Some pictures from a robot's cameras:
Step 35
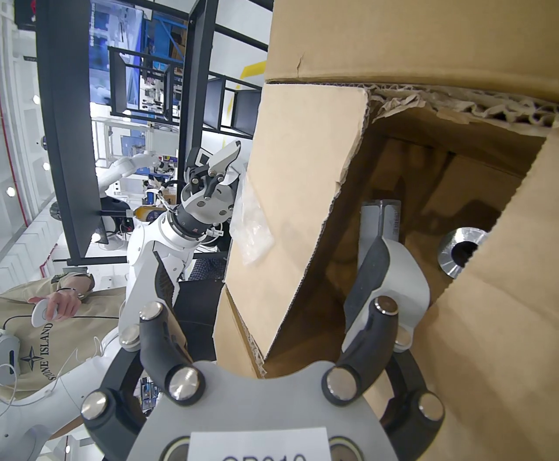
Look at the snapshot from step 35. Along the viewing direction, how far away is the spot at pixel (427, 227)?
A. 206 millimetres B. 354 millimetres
A
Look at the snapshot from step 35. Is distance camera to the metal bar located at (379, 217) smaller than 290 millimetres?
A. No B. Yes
B
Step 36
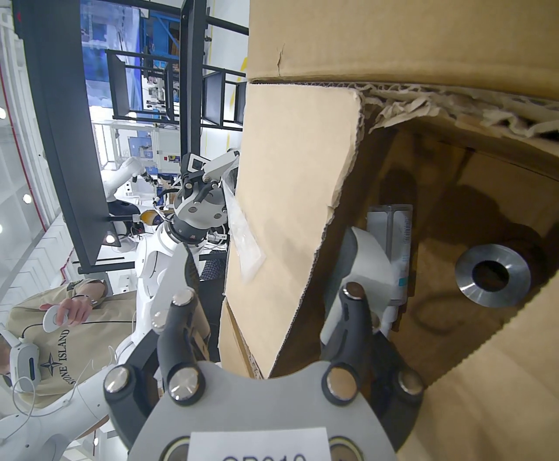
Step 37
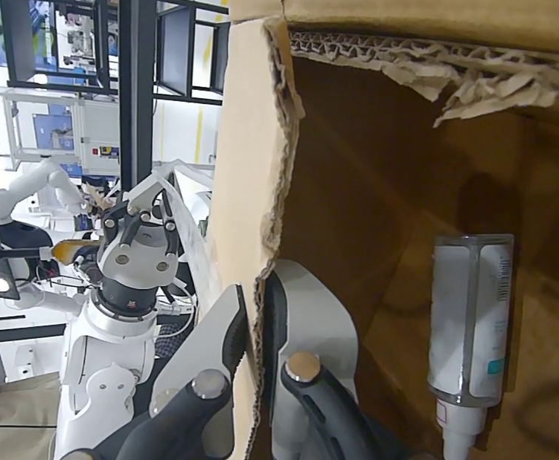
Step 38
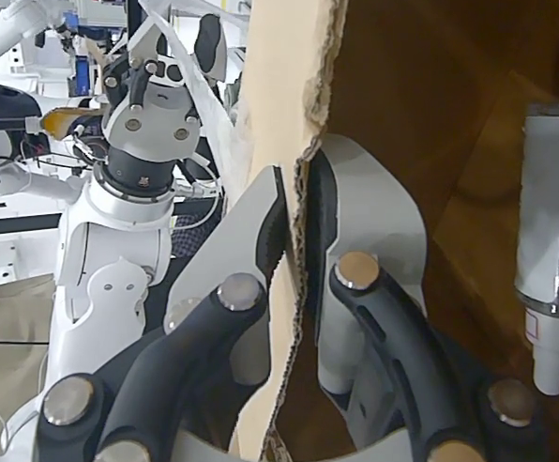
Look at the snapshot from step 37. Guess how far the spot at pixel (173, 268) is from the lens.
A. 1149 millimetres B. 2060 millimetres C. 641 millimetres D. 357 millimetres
D
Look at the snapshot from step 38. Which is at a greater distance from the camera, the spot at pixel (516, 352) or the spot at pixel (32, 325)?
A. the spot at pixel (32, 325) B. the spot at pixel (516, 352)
A
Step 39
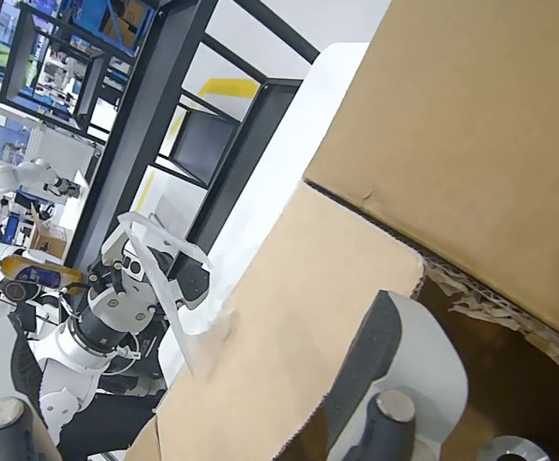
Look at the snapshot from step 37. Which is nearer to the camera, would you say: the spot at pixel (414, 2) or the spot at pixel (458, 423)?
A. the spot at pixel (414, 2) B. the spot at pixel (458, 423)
A
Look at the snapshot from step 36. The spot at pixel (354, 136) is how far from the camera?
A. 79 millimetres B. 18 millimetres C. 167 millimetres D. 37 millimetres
A
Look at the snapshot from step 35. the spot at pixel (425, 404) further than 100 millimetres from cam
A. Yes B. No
B
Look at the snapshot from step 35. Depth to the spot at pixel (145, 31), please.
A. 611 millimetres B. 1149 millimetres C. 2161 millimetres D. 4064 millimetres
C
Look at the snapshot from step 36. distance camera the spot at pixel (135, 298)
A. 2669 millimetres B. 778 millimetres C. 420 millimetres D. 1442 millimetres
B
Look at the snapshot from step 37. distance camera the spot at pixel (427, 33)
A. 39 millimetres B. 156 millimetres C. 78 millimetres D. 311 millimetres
C
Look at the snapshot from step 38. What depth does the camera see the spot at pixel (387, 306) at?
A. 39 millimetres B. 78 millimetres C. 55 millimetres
B
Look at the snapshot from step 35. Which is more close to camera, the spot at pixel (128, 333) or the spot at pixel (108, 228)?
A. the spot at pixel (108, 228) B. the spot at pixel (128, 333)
B
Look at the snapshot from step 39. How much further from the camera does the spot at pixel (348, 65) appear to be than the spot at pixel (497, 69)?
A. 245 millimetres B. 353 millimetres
B
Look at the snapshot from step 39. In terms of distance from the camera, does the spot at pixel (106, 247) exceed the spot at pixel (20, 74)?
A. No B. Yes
A
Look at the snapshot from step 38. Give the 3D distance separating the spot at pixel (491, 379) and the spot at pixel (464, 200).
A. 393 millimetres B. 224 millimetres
B
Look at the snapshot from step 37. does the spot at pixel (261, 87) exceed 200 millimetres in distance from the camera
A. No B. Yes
A
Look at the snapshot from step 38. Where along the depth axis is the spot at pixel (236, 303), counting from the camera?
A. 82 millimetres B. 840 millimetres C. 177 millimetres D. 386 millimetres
A
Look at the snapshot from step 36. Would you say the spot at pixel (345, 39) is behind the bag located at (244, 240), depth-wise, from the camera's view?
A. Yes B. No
B
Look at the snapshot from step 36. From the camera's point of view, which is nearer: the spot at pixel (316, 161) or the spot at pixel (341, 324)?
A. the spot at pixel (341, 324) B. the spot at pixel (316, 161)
A
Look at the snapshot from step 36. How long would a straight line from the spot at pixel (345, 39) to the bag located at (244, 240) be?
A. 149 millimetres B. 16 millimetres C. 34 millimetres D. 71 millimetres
A
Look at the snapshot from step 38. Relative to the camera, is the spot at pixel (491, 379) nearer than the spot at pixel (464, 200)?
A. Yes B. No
A
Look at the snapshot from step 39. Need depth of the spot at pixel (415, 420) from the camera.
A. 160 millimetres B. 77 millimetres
B
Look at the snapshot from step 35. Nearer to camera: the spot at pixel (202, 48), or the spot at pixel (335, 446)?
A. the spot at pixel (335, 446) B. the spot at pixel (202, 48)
A
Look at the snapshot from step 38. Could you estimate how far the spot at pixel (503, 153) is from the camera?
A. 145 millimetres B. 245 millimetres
B
